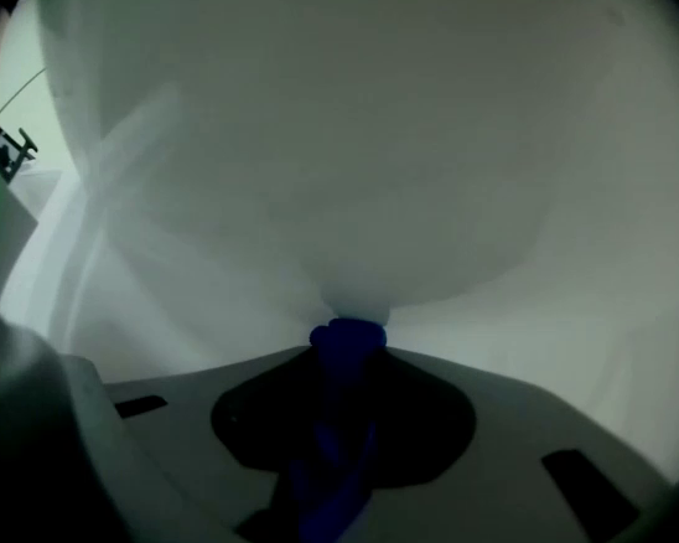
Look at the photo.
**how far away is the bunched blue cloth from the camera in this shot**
Approximately 10.0cm.

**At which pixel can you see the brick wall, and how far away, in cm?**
I'd need a view that shows the brick wall, and this one doesn't.

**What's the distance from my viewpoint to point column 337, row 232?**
Depth: 7.8cm.

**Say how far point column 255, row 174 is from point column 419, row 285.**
8.9cm

